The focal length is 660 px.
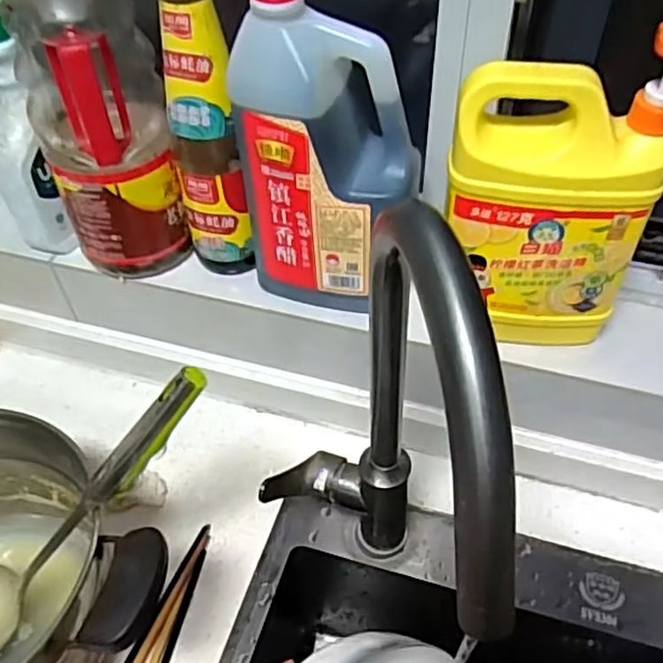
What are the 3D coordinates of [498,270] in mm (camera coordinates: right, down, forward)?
(126, -46, 501)

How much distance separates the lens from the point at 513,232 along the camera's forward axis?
0.475 metres

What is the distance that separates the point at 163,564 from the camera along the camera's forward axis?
408 mm

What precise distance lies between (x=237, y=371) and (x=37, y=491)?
0.211m

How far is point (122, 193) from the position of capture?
1.808 feet

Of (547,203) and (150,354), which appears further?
(150,354)

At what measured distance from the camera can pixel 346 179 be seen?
49.8 cm

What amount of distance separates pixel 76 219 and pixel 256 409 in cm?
24.9

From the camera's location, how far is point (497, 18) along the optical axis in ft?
1.529

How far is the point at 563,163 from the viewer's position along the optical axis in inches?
17.27

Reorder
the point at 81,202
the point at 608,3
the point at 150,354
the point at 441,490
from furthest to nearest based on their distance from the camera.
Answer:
the point at 150,354
the point at 441,490
the point at 81,202
the point at 608,3

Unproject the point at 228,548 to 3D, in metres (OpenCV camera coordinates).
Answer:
(-0.093, 0.195, 0.586)

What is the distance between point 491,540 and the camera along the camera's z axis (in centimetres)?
23.9

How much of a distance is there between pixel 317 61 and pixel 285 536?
39.2cm

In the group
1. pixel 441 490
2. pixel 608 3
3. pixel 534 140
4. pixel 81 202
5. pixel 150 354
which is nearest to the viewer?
pixel 534 140

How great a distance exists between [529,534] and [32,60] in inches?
22.05

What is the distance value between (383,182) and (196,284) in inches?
8.40

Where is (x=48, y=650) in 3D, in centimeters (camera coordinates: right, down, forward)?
(-17.2, 19.4, 39.6)

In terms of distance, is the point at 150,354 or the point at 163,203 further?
the point at 150,354

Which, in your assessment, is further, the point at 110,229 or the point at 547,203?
the point at 110,229

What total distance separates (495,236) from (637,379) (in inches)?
8.09

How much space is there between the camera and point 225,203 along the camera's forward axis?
0.567 meters

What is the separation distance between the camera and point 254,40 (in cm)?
45.8
